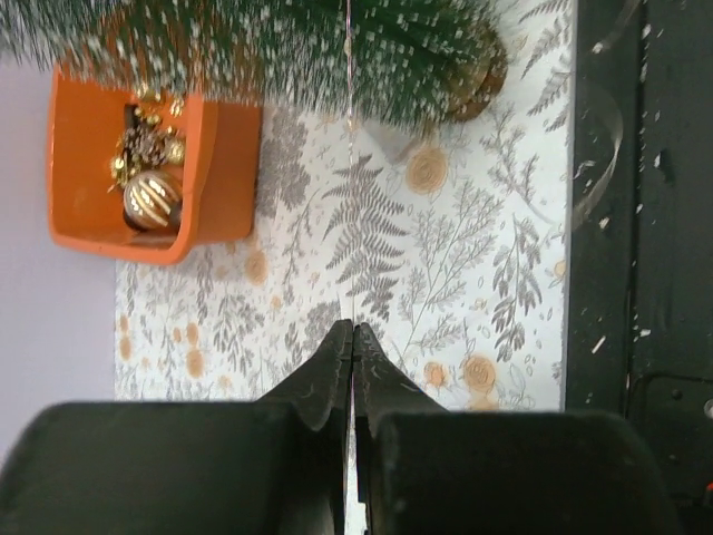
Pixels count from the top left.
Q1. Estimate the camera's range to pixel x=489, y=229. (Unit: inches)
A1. 13.4 inches from the camera.

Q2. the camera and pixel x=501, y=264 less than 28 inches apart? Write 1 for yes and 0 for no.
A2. 1

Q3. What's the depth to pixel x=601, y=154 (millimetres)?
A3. Roughly 295 millimetres.

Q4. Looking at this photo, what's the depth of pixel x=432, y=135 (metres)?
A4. Somewhere near 0.369 metres.

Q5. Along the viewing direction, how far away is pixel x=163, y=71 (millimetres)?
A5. Looks like 179 millimetres.

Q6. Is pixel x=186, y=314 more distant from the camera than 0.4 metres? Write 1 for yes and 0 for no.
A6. 1

